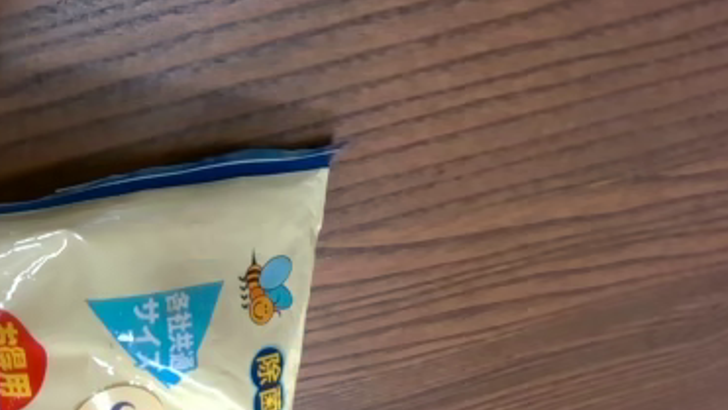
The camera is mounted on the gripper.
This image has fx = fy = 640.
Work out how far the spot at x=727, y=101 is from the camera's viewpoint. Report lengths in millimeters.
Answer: Roughly 250 mm from the viewpoint.
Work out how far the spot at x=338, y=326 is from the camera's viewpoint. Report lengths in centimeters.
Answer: That's 21.0 cm.
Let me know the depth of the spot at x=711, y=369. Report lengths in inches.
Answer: Roughly 12.9 in from the viewpoint.
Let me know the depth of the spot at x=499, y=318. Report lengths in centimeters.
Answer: I'd say 24.3 cm.
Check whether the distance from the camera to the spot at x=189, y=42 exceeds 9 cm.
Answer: yes
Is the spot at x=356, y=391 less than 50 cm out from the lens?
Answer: yes
